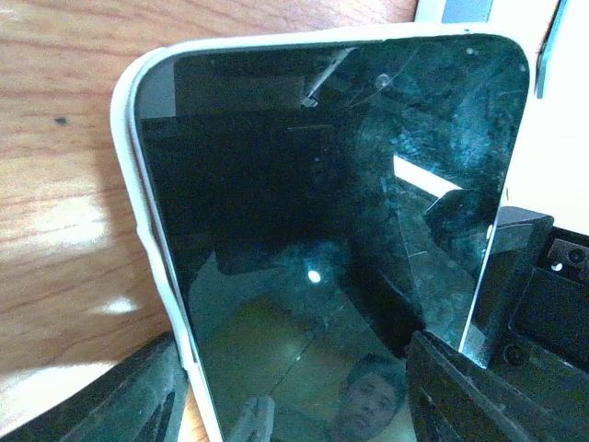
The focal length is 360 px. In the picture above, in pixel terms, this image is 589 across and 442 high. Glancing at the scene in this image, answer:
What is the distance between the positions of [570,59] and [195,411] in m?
0.74

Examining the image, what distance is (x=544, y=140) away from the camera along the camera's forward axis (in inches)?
24.21

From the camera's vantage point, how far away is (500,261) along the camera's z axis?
0.451 ft

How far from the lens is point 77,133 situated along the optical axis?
0.217 ft

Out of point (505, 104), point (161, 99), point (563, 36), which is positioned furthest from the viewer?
point (563, 36)

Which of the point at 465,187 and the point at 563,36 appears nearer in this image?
the point at 465,187

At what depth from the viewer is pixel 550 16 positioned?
0.42 meters

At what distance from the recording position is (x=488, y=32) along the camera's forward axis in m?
0.08

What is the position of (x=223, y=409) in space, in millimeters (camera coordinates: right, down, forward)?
(-18, 49, 94)

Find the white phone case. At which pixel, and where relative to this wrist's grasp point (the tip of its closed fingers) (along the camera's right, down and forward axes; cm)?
(129, 138), offset (-3.1, -5.0, -3.0)

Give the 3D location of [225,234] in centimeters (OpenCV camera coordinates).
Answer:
(-1.4, 0.3, 7.4)

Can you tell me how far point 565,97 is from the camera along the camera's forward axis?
0.59 m

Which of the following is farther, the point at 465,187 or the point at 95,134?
the point at 465,187

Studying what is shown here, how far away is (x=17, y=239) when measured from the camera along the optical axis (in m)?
0.06

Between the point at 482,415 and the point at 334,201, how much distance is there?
4.8cm

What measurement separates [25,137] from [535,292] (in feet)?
0.56

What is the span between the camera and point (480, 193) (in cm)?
9.3
